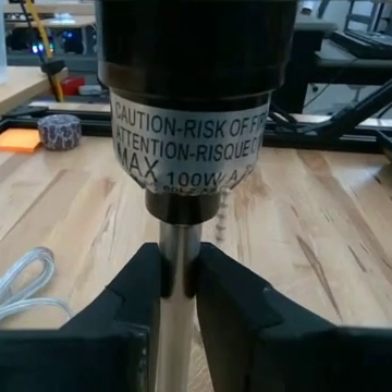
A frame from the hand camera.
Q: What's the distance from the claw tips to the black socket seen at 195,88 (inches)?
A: 2.3 inches
